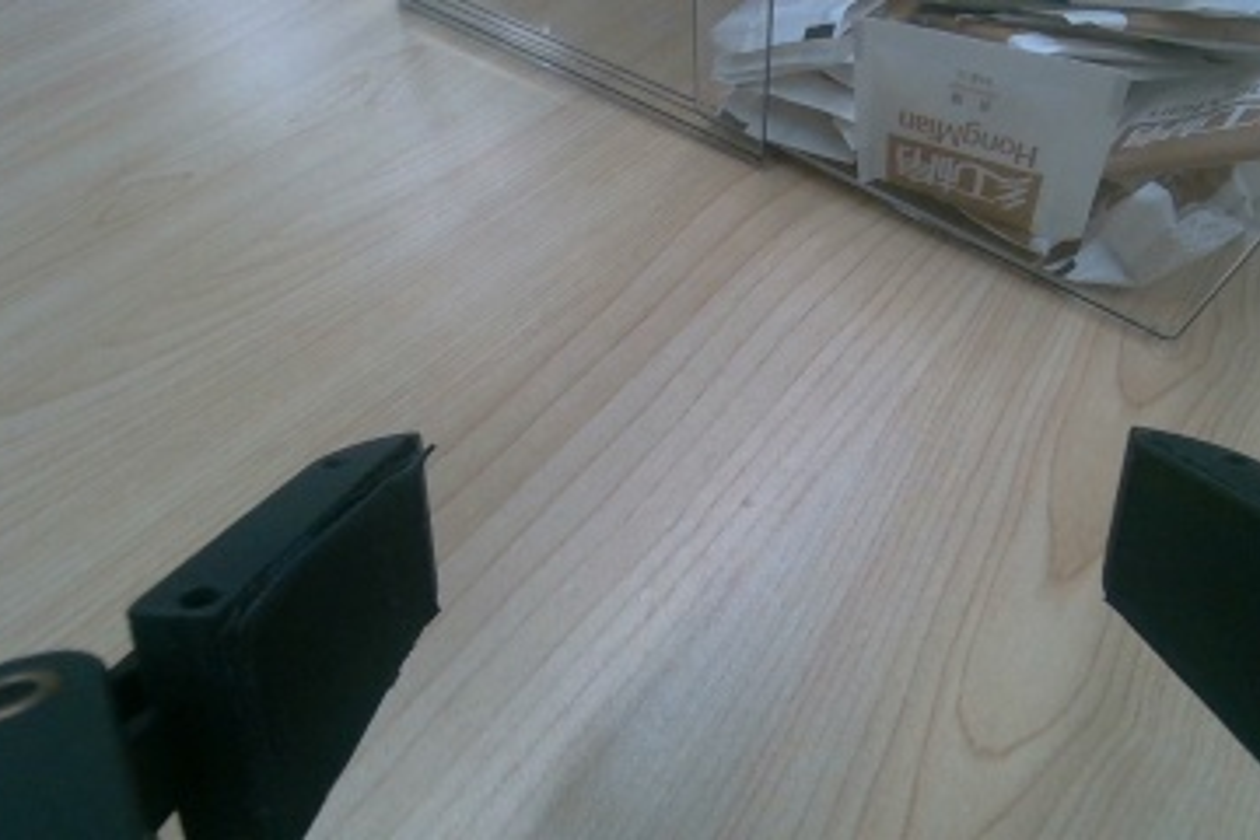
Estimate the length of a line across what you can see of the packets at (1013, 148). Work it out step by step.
True size ≈ 6.6 cm
Opposite edges: (854, 113), (1100, 168)
Size in the image = √((1100 − 854)² + (168 − 113)²) = 252 px
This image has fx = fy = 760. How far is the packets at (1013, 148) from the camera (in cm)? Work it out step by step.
Depth = focal length × true size / size in the image = 760 × 6.6 / 252 = 19.9 cm
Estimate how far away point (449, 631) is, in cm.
15.9
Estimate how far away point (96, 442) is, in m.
0.188
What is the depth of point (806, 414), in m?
0.190
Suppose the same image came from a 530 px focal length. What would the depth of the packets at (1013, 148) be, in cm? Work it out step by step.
Depth = focal length × true size / size in the image = 530 × 6.6 / 252 = 13.9 cm
